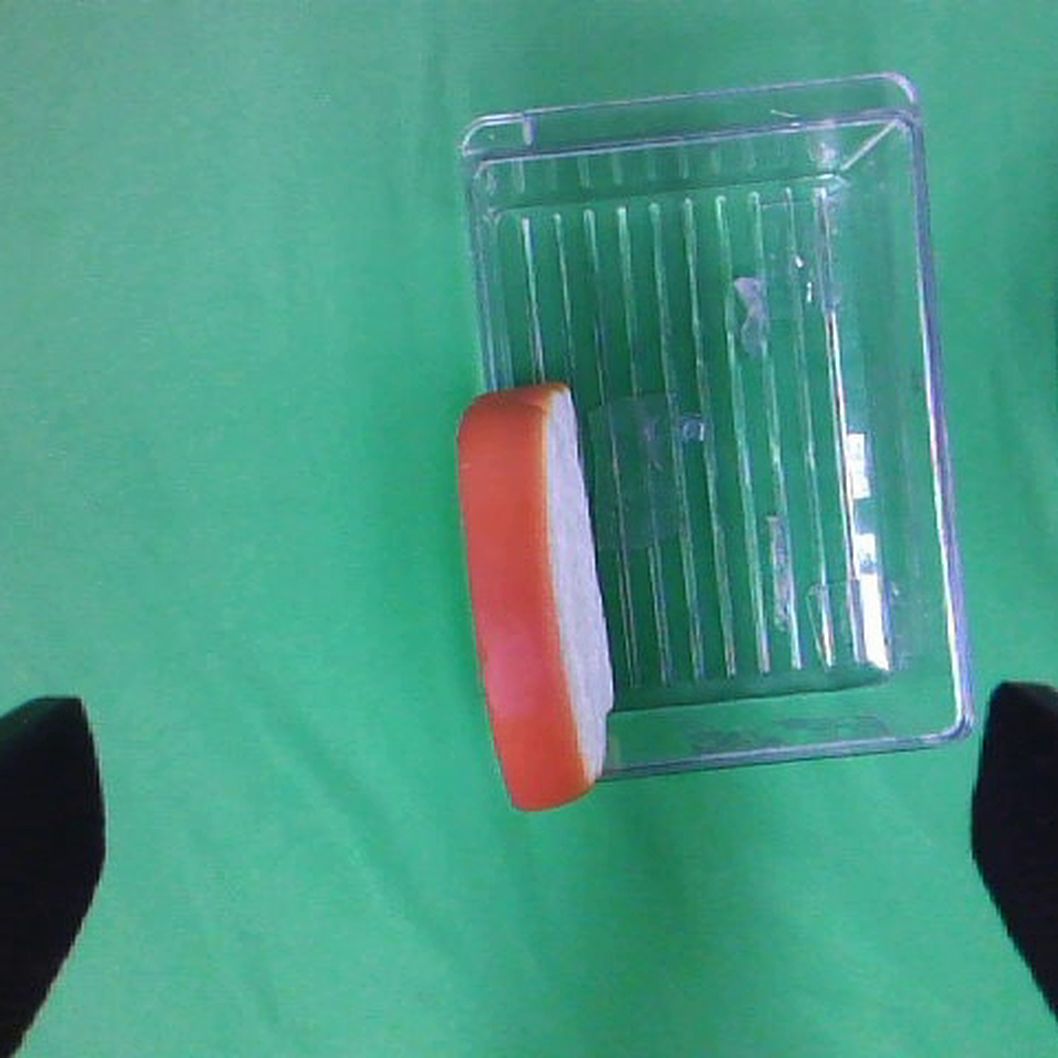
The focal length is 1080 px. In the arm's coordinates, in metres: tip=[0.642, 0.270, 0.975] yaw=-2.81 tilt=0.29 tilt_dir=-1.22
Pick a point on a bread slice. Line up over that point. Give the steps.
Bread slice: pixel (538, 627)
Where the gripper would land: (529, 589)
Offset right in the image ≈ 0.002 m
Offset up in the image ≈ -0.008 m
Image right, in the arm's axes = (cos(yaw), sin(yaw)) = (cos(-2.81), sin(-2.81)) = (-0.946, -0.326)
Image up, in the arm's axes = (-sin(yaw), cos(yaw)) = (0.326, -0.946)
Move = offset right × image right + offset up × image up = 0.002 × (-0.946, -0.326) + (-0.008) × (0.326, -0.946) = (-0.005, 0.007) m
Goal = tip + move = (0.642, 0.270) + (-0.005, 0.007) = (0.637, 0.277) m
Distance to move = √((-0.005)² + 0.007²) = 0.009 m
Lined up to begin with (within 0.02 m)? 0.009 < 0.02, so yes
